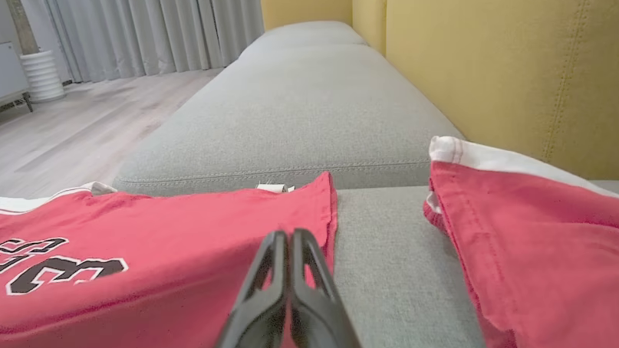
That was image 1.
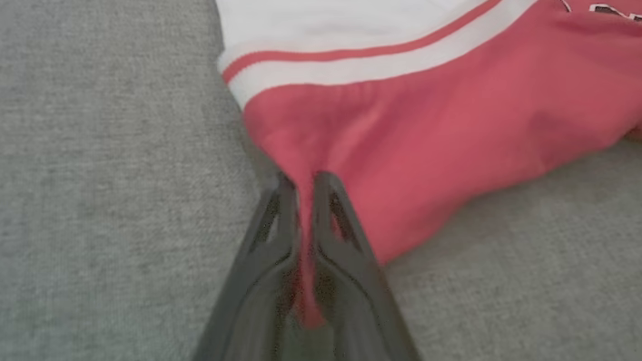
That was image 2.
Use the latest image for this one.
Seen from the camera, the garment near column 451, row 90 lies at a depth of 0.137m.
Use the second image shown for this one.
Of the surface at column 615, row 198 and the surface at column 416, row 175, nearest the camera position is the surface at column 416, row 175.
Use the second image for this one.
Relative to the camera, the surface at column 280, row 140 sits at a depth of 0.106m.
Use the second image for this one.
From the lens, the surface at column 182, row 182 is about 0.105m away.
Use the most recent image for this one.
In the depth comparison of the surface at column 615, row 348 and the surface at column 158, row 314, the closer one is the surface at column 158, row 314.
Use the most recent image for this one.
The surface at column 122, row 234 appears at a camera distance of 0.094m.
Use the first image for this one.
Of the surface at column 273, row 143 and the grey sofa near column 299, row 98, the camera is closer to the surface at column 273, row 143.
